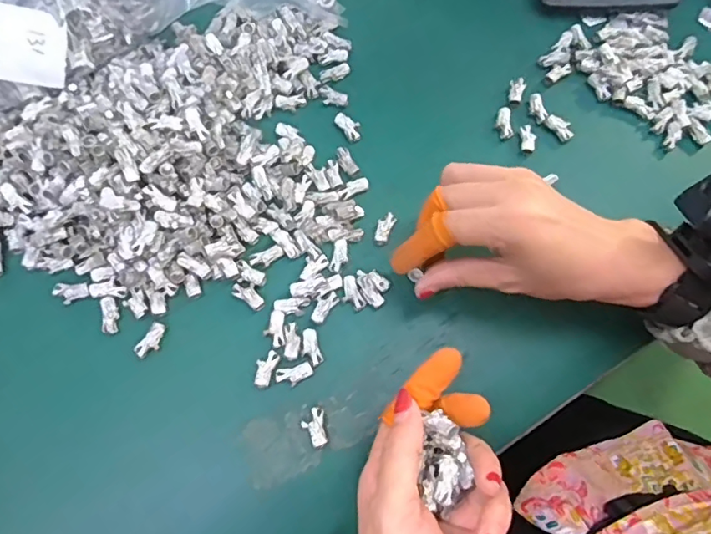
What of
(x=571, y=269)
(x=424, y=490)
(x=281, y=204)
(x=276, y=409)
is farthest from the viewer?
(x=281, y=204)

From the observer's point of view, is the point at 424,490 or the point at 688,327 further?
the point at 688,327

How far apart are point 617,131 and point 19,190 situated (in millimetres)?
424

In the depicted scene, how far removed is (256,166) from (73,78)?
14.1 cm

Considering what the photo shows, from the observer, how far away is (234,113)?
37.8 centimetres

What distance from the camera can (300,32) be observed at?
0.400 m

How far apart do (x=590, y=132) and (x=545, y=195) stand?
14.7cm

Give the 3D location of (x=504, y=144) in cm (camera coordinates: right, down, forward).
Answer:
(11.1, -9.1, 39.8)

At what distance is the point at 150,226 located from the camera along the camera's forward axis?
0.331 m

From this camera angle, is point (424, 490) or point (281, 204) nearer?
point (424, 490)

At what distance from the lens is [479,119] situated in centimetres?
40.6

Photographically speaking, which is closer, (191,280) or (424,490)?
(424,490)

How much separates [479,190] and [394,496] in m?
0.164

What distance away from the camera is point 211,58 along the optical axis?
14.66 inches

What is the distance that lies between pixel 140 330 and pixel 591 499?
29.9 centimetres

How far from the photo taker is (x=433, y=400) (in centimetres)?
28.2

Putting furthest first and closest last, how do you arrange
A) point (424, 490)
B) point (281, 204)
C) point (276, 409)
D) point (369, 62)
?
point (369, 62), point (281, 204), point (276, 409), point (424, 490)

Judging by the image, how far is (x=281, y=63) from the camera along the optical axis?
15.38 inches

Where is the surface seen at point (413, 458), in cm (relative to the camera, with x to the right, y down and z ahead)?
(2.7, 9.1, 25.3)

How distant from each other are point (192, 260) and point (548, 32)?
332 mm

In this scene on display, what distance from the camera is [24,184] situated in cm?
34.5

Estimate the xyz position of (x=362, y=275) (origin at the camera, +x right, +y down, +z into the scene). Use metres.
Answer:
(0.004, 0.005, 0.346)

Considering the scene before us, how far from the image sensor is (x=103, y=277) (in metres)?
0.335
